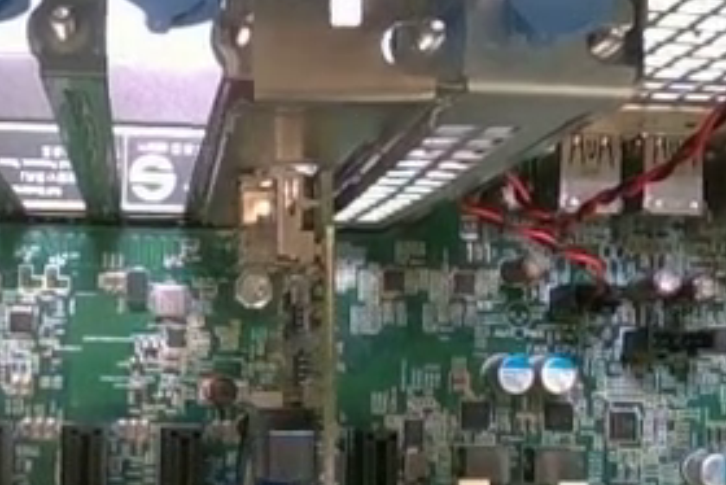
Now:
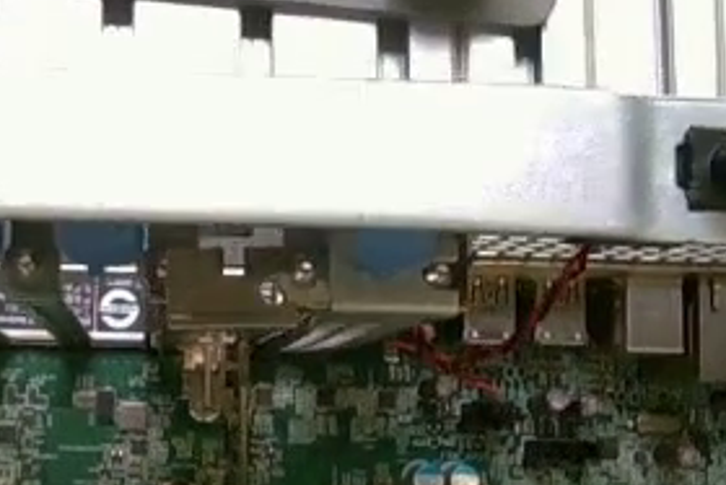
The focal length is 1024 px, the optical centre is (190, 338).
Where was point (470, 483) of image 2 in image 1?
[564, 378]
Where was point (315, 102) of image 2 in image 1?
out of view
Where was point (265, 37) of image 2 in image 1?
out of view
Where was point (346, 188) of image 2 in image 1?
out of view
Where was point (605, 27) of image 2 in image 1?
out of view
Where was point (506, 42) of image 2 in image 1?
out of view
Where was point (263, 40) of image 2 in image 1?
out of view
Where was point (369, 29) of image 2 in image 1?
out of view
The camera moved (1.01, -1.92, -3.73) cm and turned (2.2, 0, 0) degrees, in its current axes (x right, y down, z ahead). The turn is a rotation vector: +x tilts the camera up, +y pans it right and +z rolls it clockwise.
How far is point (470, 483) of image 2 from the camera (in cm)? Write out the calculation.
Same point in image 1: (564, 378)
Lens distortion: small
Without the rotation = (564, 378) rotated by (-2.2, 0, 0) degrees = (565, 417)
Disparity in x = 565 − 470 = 95 px
Pixels from centre = 565 − 190 = 375 px
Depth = (focal length × move right − pixels from centre × move ahead) ÷ disparity = (1024 × 1.01 − 375 × (-3.73)) ÷ 95 = (1034.24 − (-1398.75)) ÷ 95 = 2432.99 ÷ 95 = 25.6 cm
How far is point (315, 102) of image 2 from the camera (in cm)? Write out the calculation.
Same point in image 1: out of view, so can't triangulate
Depth ≈ 11.0 cm
